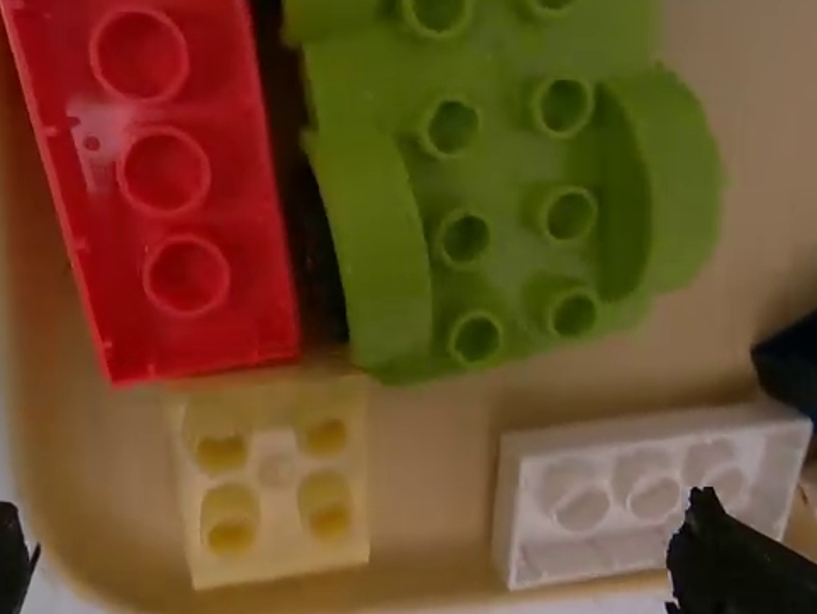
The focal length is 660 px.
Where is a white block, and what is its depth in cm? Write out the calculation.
Pixel: (634, 487)
Edges: (491, 515), (800, 472)
Size in pixels = sqrt((800 - 491)^2 + (515 - 472)^2) = 312 px
Actual size: about 6.9 cm
Depth = focal length * actual size / size in pixels = 660 * 6.9 / 312 = 14.6 cm
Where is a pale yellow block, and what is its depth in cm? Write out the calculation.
Pixel: (275, 480)
Edges: (179, 488), (367, 462)
Size in pixels = sqrt((367 - 179)^2 + (488 - 462)^2) = 190 px
Actual size: about 3.2 cm
Depth = focal length * actual size / size in pixels = 660 * 3.2 / 190 = 11.1 cm
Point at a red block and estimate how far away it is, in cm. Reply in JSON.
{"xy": [151, 145], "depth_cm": 9.4}
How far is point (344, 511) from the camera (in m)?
0.116
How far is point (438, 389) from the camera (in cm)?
13.2
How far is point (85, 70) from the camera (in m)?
0.090
